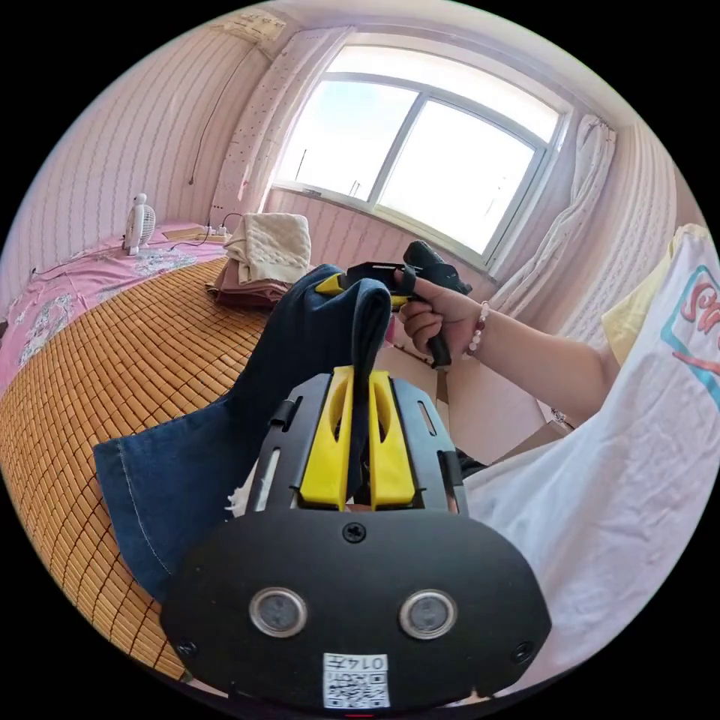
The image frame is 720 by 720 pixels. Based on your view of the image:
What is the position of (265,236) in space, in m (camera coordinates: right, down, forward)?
(-0.311, -0.414, 0.557)

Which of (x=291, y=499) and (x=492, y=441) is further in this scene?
(x=492, y=441)

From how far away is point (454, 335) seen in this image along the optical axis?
0.25 meters

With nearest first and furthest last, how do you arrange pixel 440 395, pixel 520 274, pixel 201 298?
pixel 201 298
pixel 520 274
pixel 440 395

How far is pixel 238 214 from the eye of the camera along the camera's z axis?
51.85 inches

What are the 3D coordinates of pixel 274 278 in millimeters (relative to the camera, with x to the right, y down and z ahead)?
(-254, -250, 540)

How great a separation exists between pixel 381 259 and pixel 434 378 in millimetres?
1096

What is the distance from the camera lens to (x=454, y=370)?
1777mm

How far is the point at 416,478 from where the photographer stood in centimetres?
6.5

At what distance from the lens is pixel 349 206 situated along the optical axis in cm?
132.2

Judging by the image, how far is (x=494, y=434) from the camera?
0.91 metres

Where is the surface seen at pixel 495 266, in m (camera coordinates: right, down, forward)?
(1.020, -0.770, 1.334)

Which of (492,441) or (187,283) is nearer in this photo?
(187,283)

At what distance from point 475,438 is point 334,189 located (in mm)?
2092

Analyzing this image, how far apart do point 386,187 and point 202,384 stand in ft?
5.93

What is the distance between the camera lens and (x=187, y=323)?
0.46 m

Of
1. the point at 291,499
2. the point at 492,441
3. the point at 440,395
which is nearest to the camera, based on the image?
the point at 291,499

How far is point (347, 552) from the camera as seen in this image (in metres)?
0.04

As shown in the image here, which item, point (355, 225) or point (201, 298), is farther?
point (355, 225)

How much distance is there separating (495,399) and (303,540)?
48.70 inches

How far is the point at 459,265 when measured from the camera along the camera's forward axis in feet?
4.58

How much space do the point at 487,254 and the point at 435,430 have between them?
184.5 cm

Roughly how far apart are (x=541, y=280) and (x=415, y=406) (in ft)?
5.28
